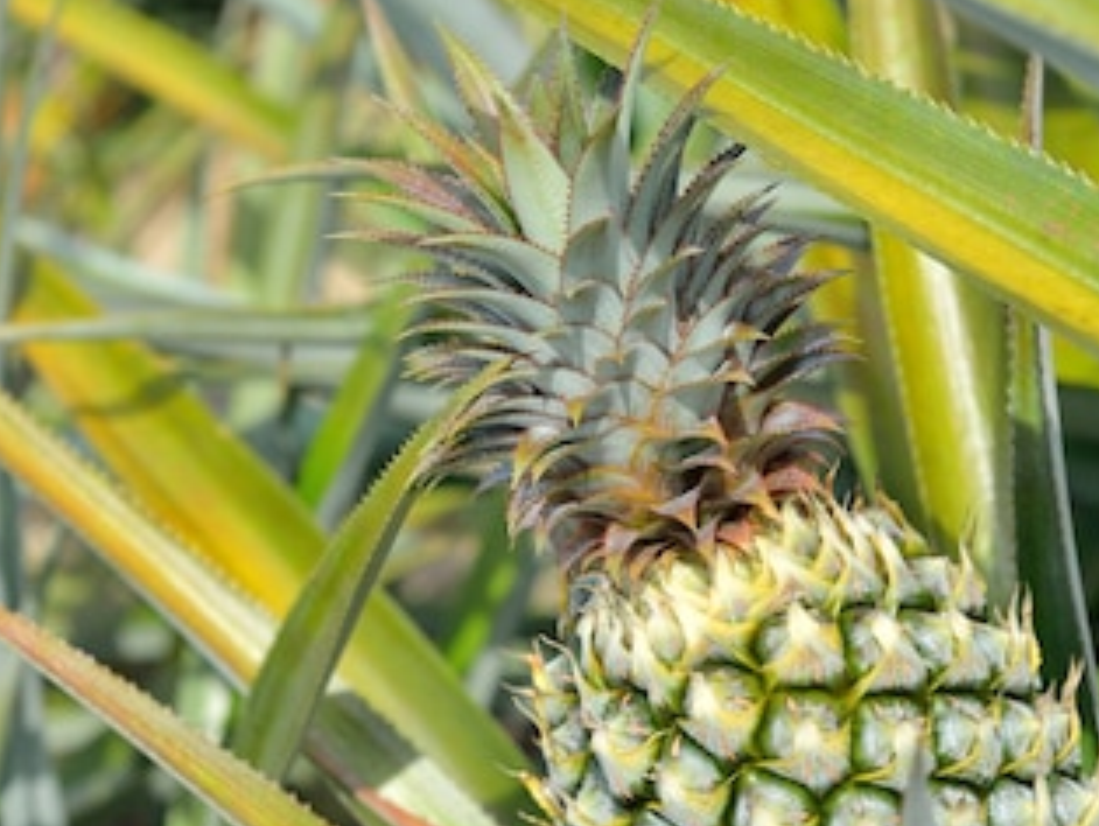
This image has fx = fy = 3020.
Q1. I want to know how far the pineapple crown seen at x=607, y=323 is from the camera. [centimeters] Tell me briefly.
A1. It's about 64.1 centimetres away.

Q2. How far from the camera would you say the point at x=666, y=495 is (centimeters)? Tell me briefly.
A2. 65.1 centimetres.

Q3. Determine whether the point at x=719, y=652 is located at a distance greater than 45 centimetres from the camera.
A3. Yes

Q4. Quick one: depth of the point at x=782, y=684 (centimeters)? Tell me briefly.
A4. Close to 64.0 centimetres.

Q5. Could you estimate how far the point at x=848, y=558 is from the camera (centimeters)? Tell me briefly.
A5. The camera is 64.2 centimetres from the point at x=848, y=558.

